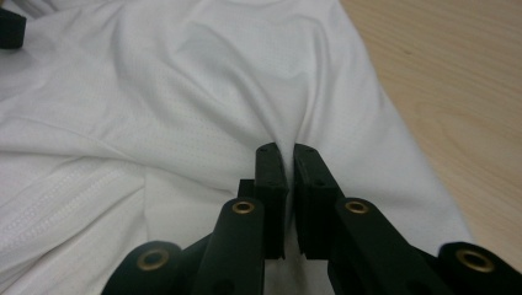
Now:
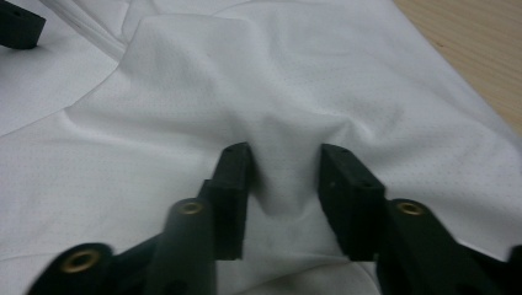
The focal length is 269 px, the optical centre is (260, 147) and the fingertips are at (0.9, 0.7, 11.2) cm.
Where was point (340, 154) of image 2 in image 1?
[304, 153]
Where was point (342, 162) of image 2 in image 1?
[303, 162]
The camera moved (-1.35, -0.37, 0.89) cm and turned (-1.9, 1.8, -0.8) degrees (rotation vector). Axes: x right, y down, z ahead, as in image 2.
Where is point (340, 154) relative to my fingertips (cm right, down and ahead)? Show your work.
Same point in image 1: (304, 153)
Lens distortion: small
Without the rotation = (304, 153) rotated by (1.9, -1.8, 0.8) degrees = (295, 145)
Shift in x = 295 - 340 = -45 px
Pixels from centre = 295 - 260 = 35 px
Depth = (focal length * move right - pixels from centre * move ahead) / shift = (269 * (-1.35) - 35 * 0.89) / (-45) = (-363.15 - 31.15) / (-45) = -394.3 / (-45) = 8.8 cm
Right of the camera = (x - centre x) * depth / focal length = (340 - 260) * 8.8 / 269 = 2.6 cm
Down from the camera = (y - centre y) * depth / focal length = (154 - 147) * 8.8 / 269 = 0.2 cm
Offset = (right, down, depth) - fingertips = (2.6, 0.2, 8.8) - (0.9, 0.7, 11.2) = (1.7, -0.5, -2.4) cm
Between the fingers? maybe
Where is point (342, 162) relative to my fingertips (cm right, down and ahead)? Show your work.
Same point in image 1: (303, 162)
Lens distortion: small
Without the rotation = (303, 162) rotated by (1.9, -1.8, 0.8) degrees = (294, 154)
Shift in x = 294 - 342 = -48 px
Pixels from centre = 294 - 260 = 34 px
Depth = (focal length * move right - pixels from centre * move ahead) / shift = (269 * (-1.35) - 34 * 0.89) / (-48) = (-363.15 - 30.26) / (-48) = -393.41 / (-48) = 8.2 cm
Right of the camera = (x - centre x) * depth / focal length = (342 - 260) * 8.2 / 269 = 2.5 cm
Down from the camera = (y - centre y) * depth / focal length = (162 - 147) * 8.2 / 269 = 0.5 cm
Offset = (right, down, depth) - fingertips = (2.5, 0.5, 8.2) - (0.9, 0.7, 11.2) = (1.6, -0.2, -3.0) cm
Between the fingers? maybe
